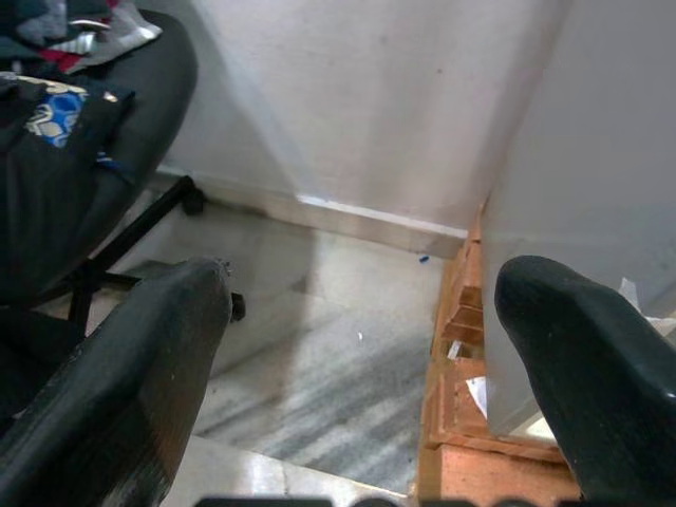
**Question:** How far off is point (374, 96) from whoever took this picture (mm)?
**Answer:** 705 millimeters

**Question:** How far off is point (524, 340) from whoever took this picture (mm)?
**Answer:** 94 millimeters

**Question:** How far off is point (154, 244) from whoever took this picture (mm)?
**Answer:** 947 millimeters

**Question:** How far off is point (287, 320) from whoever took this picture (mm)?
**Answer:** 861 millimeters

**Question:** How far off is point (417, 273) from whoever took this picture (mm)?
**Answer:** 921 millimeters

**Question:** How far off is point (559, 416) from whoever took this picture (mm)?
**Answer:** 81 millimeters

